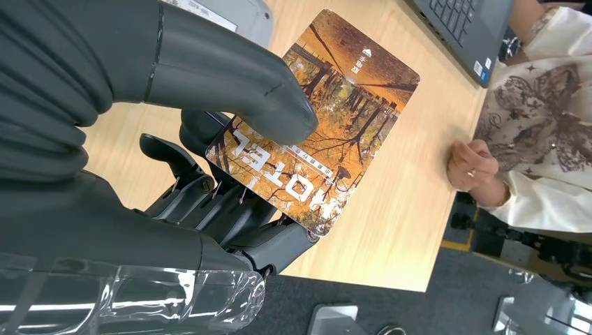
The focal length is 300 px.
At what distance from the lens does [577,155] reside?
60.7 centimetres

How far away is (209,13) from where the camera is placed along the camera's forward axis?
0.221m

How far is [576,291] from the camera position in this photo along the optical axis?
1613 mm

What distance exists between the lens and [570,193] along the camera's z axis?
1.972 ft

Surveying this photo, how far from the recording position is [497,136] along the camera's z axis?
72.1 centimetres

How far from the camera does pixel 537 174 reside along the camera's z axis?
0.650 metres

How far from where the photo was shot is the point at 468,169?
1.503 ft

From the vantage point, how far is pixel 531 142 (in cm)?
67.1

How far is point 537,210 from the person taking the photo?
2.017ft
